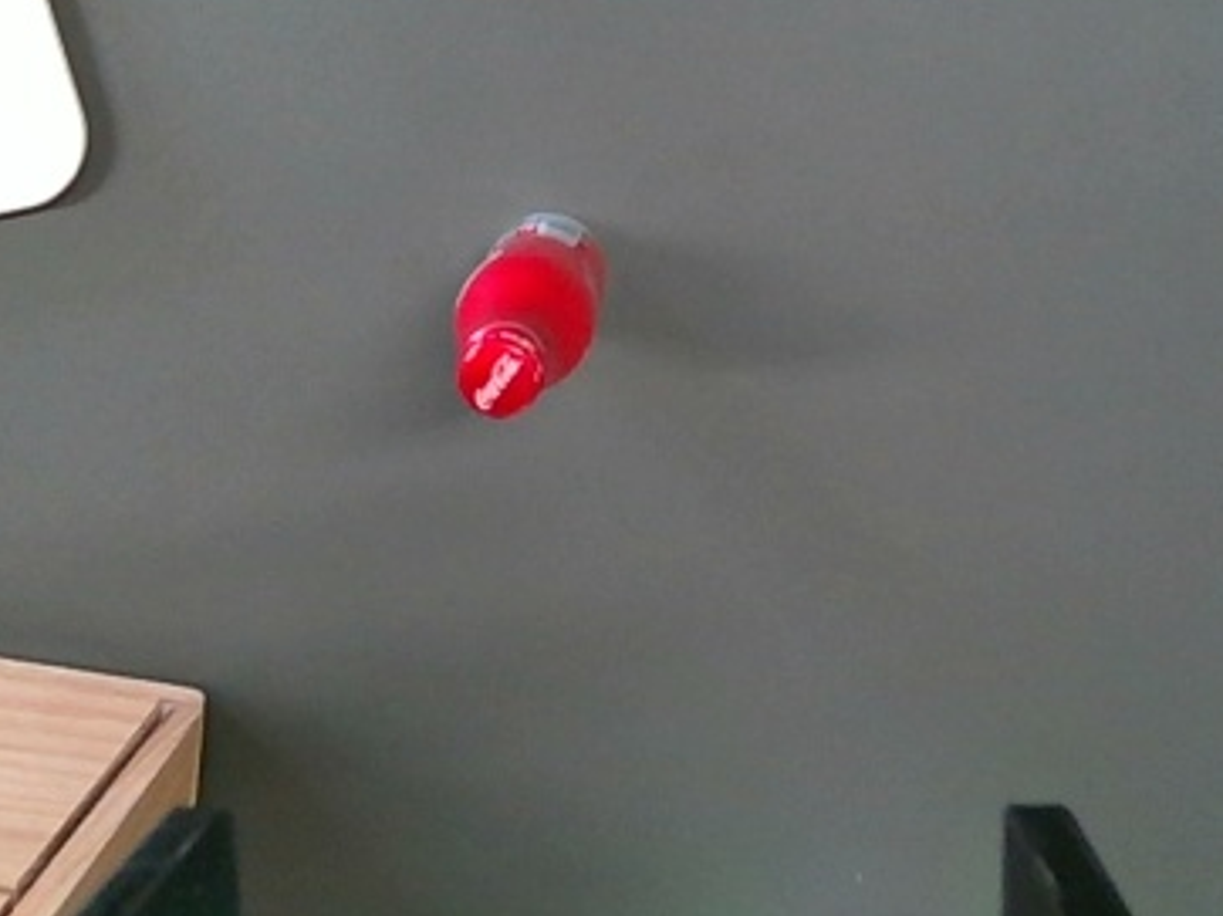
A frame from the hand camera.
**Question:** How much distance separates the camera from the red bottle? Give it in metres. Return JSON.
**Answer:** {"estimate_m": 0.464}

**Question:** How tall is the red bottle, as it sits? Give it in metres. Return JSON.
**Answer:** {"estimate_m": 0.151}

